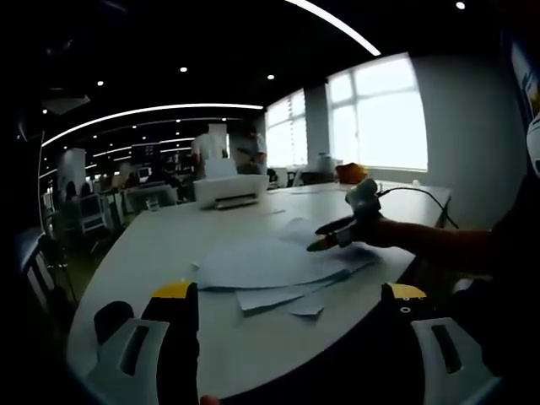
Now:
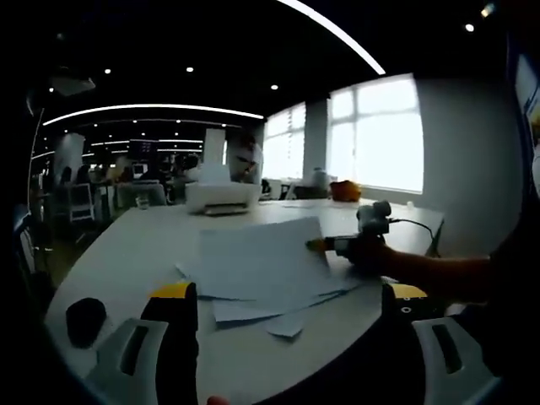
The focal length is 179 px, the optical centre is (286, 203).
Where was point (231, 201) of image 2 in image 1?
[240, 193]
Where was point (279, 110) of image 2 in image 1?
[278, 99]
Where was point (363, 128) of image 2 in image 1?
[363, 110]
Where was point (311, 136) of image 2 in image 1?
[313, 121]
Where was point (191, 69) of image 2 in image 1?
[184, 69]
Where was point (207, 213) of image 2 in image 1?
[217, 207]
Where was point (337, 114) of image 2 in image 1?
[337, 98]
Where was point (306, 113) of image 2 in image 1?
[305, 99]
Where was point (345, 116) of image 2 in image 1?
[345, 100]
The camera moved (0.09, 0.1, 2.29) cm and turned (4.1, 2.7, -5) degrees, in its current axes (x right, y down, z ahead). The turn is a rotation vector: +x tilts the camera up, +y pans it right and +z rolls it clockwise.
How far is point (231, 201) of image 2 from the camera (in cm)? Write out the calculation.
Match in image 1: (240, 193)
Lens distortion: small
Corrected for the turn = (240, 193) rotated by (-4.1, -2.7, 5) degrees = (232, 201)
Disparity in x = 232 - 231 = 1 px, too small to triangulate
Depth by eye ~ 96.5 cm
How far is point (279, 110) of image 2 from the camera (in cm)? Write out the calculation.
Match in image 1: (278, 99)
Lens distortion: too large to triangulate
Depth by eye ~ 412.0 cm
